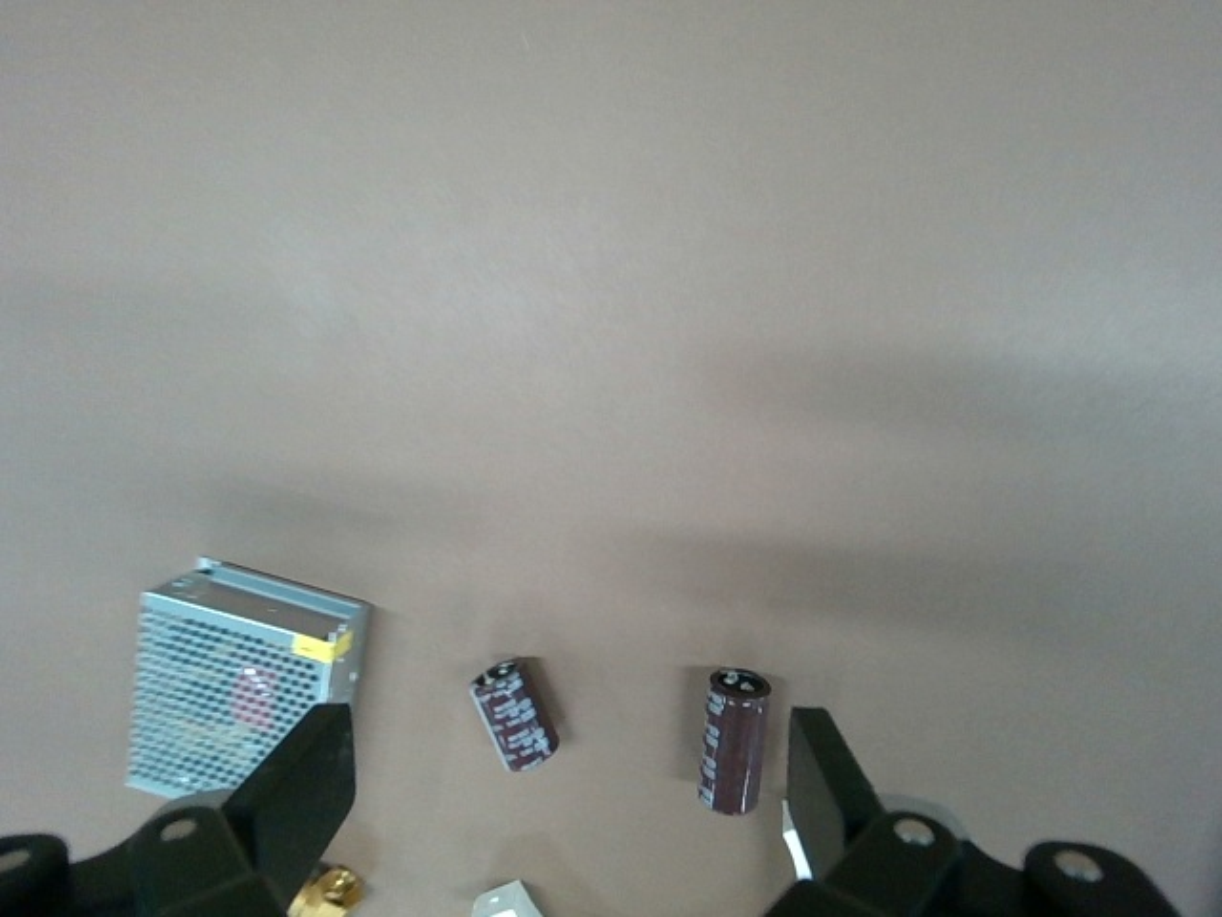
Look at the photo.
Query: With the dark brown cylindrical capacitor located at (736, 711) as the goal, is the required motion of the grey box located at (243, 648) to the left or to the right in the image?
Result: Right
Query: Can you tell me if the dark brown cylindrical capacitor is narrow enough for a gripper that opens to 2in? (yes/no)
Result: Yes
